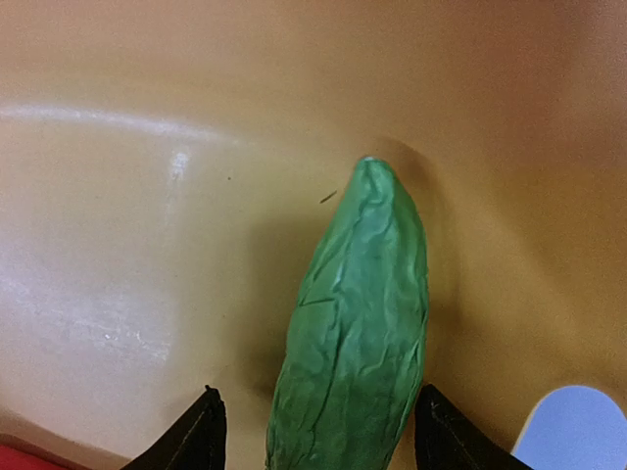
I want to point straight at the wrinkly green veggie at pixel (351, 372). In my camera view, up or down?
up
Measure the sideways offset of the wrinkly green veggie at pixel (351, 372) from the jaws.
right 0.7 centimeters
